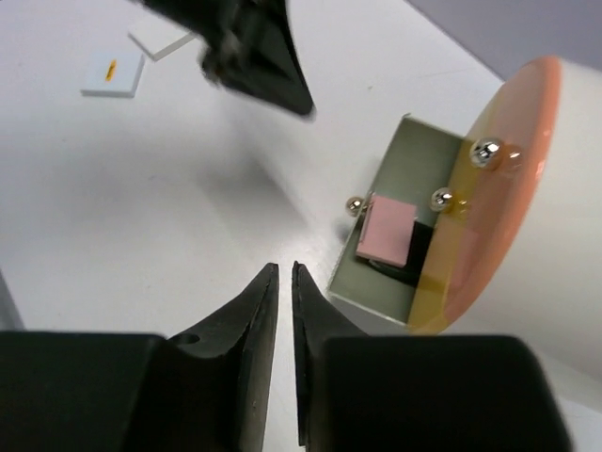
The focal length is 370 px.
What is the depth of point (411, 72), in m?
0.54
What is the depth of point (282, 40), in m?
0.29
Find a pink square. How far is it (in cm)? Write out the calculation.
Pixel: (386, 237)
Edge pixels: (363, 224), (411, 237)
Size in the image = sqrt((411 - 363)^2 + (237 - 224)^2) = 50 px
Physical size: about 5.2 cm
Distance from the camera = focal length * physical size / size in the image = 370 * 5.2 / 50 = 38.5 cm
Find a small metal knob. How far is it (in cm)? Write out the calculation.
Pixel: (485, 151)
Edge pixels: (483, 167), (487, 137)
Size in the image = sqrt((487 - 483)^2 + (167 - 137)^2) = 30 px
Physical size: about 2.0 cm
Distance from the camera = focal length * physical size / size in the image = 370 * 2.0 / 30 = 24.7 cm
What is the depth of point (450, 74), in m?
0.54
